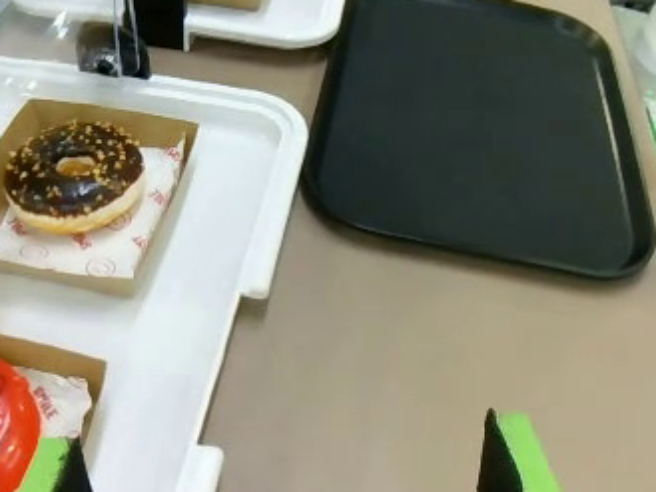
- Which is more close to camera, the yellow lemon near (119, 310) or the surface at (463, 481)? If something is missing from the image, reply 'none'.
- none
- Order the surface at (158, 411) and the chocolate-iced donut by distance to the camera: which is closest? If something is missing from the image, reply 'none'.
- The surface at (158, 411)
- Tell me how far into the scene the surface at (118, 329) sits, measured from the camera. Answer in m.
- About 0.41 m
- Checking: how far is the surface at (417, 275) from the black tray near (479, 124)? Answer in m. If something is missing from the image, reply 'none'.
- About 0.17 m
